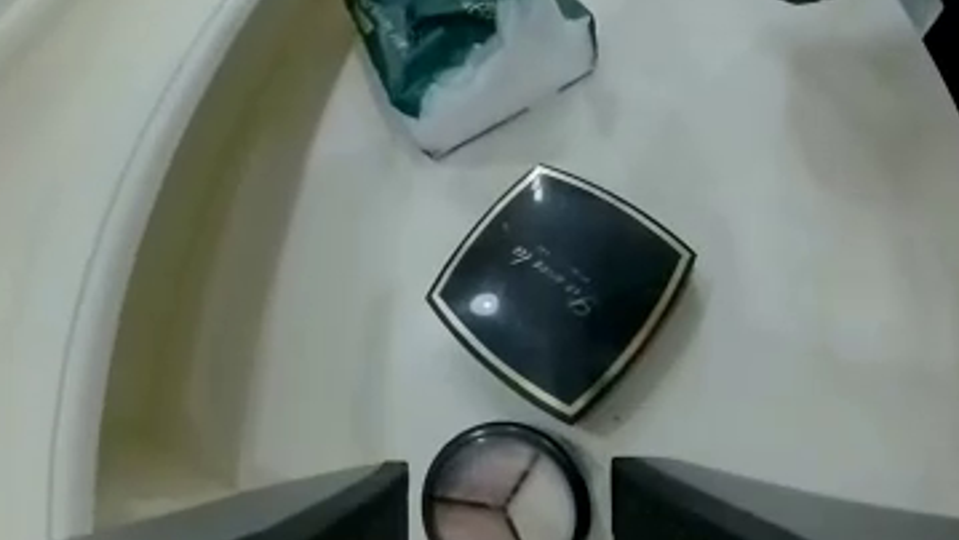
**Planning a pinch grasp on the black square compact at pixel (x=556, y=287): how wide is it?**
6.4 cm

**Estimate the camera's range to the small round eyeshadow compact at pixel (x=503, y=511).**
10.0 cm

